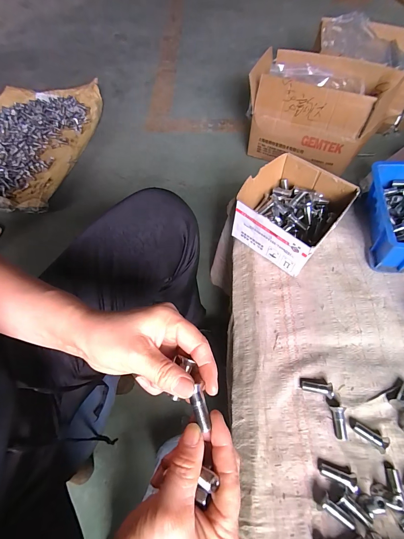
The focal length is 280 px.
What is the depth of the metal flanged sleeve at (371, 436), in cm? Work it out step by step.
Opposite edges: (350, 420), (387, 448)
Physical span ≈ 5.3 cm
Apparent span = sqrt((387 - 350)^2 + (448 - 420)^2) = 46 px
Depth = focal length * physical span / apparent span = 280 * 5.3 / 46 = 32.3 cm
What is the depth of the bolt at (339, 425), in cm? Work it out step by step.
Opposite edges: (337, 406), (340, 440)
Physical span ≈ 4.0 cm
Apparent span = sqrt((340 - 337)^2 + (440 - 406)^2) = 34 px
Depth = focal length * physical span / apparent span = 280 * 4.0 / 34 = 32.9 cm
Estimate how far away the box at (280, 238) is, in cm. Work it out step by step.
Opposite edges: (321, 168), (261, 256)
Physical span ≈ 17.1 cm
Apparent span = sqrt((321 - 261)^2 + (256 - 168)^2) = 107 px
Depth = focal length * physical span / apparent span = 280 * 17.1 / 107 = 44.7 cm
